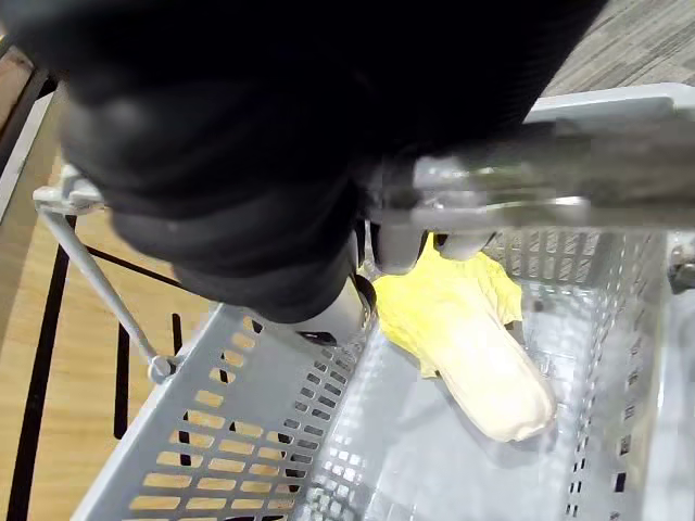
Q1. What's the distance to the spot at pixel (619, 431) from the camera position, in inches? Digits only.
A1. 5.9

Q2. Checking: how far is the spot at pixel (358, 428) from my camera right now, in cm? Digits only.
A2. 33.3

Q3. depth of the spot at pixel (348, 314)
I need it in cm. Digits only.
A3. 10.1

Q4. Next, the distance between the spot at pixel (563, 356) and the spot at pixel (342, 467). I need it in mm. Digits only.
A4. 226

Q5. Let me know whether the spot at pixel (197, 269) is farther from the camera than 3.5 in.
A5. No.

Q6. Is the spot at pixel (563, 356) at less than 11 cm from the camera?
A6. No.

